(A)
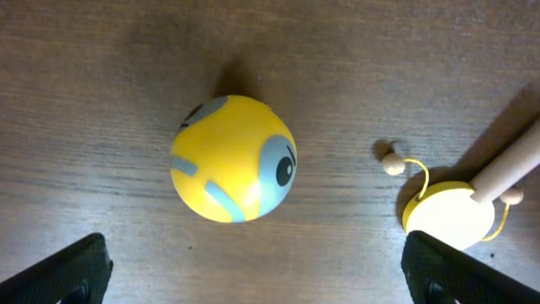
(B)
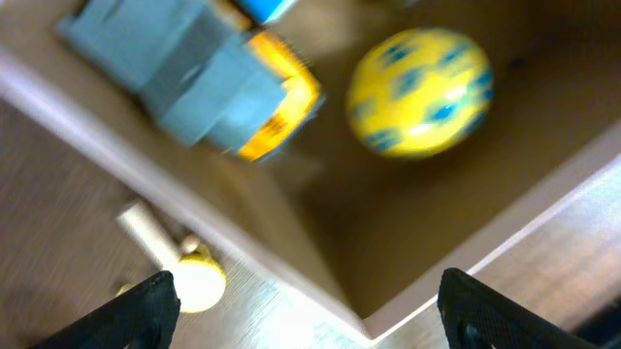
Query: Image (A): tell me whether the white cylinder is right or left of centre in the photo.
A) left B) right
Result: B
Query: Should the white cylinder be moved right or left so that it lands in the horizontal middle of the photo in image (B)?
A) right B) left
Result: A
